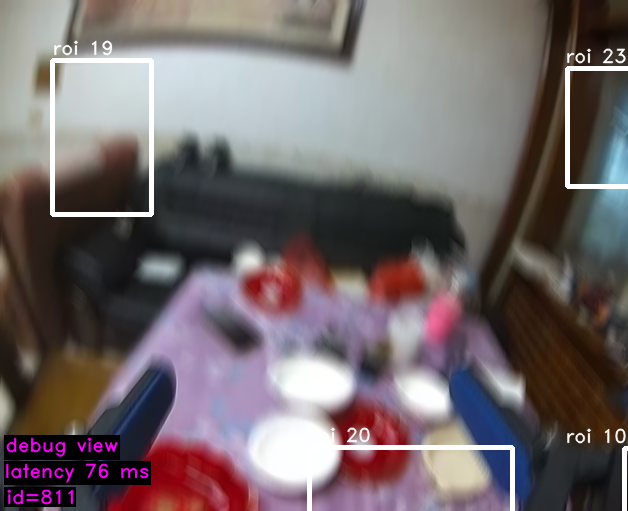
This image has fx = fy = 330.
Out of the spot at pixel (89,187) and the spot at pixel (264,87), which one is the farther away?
The spot at pixel (264,87).

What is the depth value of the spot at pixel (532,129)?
Approximately 1.43 m.

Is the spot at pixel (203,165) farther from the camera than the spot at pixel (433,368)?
Yes.

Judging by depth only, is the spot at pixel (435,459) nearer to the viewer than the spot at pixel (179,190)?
Yes.

